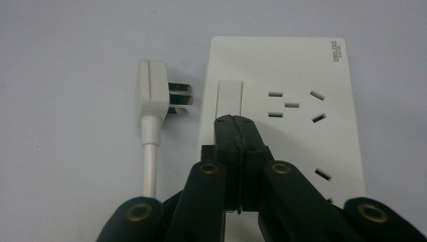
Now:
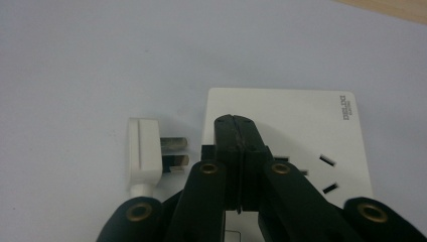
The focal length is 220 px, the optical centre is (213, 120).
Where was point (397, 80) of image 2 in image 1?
[389, 34]
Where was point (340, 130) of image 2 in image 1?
[330, 70]
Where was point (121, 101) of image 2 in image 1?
[131, 56]
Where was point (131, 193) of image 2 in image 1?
[141, 124]
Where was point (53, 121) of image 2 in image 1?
[70, 74]
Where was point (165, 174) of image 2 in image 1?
[171, 116]
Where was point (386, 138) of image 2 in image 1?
[374, 85]
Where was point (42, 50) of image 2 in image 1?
[57, 13]
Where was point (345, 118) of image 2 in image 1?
[335, 60]
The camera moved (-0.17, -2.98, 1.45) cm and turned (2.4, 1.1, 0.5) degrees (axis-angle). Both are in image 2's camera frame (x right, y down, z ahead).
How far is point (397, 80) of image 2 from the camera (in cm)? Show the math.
Same point in image 1: (389, 34)
Lens distortion: small
With the camera's turn undone = (389, 34) rotated by (-2.4, -1.1, -0.5) degrees = (379, 44)
Shift in y = 44 - 80 = -36 px
Pixels from centre = 44 - 120 = -76 px
Depth = (focal length * move down - pixels from centre * move ahead) / shift = (220 * (-2.98) - (-76) * 1.45) / (-36) = (-655.6 - (-110.2)) / (-36) = -545.4 / (-36) = 15.1 cm
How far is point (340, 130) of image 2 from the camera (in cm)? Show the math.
Same point in image 1: (330, 70)
Lens distortion: small
With the camera's turn undone = (330, 70) rotated by (-2.4, -1.1, -0.5) degrees = (323, 79)
Shift in y = 79 - 130 = -51 px
Pixels from centre = 79 - 120 = -41 px
Depth = (focal length * move down - pixels from centre * move ahead) / shift = (220 * (-2.98) - (-41) * 1.45) / (-51) = (-655.6 - (-59.45)) / (-51) = -596.15 / (-51) = 11.7 cm
